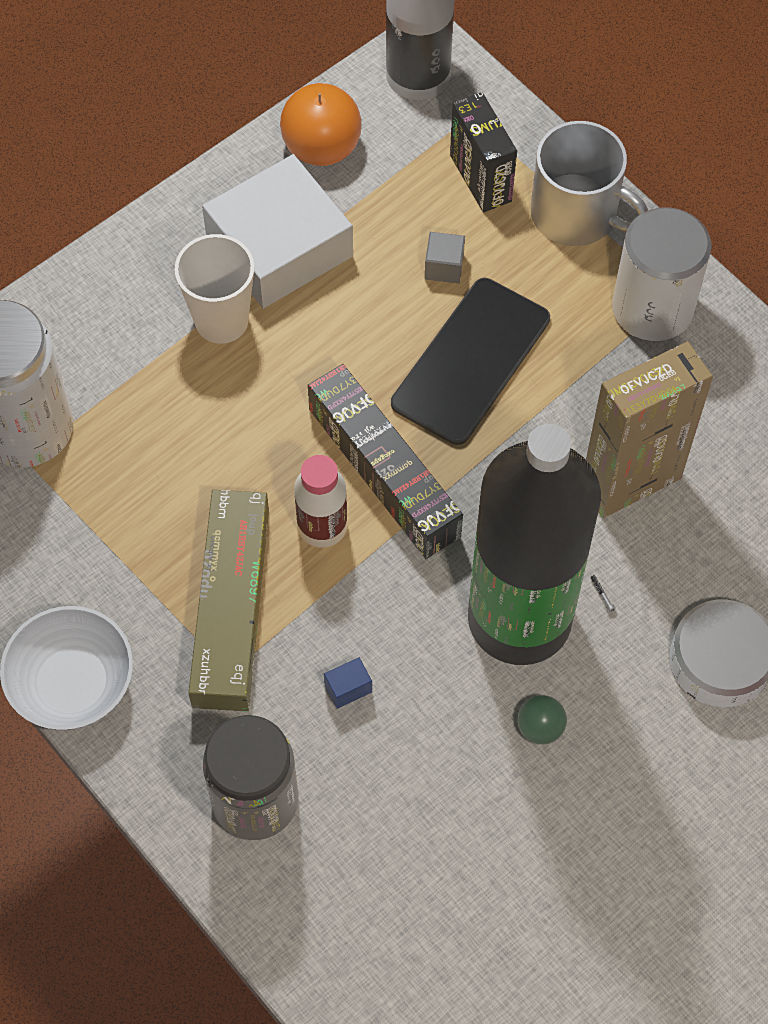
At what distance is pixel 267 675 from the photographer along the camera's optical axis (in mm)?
1612

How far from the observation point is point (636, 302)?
1.704 metres

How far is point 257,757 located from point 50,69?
183.0 centimetres

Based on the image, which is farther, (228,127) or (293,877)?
(228,127)

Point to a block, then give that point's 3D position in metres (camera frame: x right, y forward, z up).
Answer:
(348, 682), at (-0.029, 1.581, -0.138)

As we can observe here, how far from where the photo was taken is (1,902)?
2447 mm

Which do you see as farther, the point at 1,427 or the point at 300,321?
the point at 300,321

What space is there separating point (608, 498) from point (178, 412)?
0.386 meters

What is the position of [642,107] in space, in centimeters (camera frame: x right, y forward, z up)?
(39.6, 298.9, 62.0)

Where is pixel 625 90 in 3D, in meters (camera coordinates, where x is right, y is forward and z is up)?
(0.372, 3.003, 0.649)

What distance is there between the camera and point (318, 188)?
1.763 m

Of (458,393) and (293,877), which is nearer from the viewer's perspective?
(293,877)

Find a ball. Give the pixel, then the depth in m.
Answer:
(542, 719), 1.555 m

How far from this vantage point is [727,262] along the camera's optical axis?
2.866m

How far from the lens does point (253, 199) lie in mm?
1757

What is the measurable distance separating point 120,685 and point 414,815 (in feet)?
0.858

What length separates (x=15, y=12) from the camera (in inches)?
120.72

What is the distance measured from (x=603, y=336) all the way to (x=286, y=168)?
32.6cm

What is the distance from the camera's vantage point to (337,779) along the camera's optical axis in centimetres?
157.4
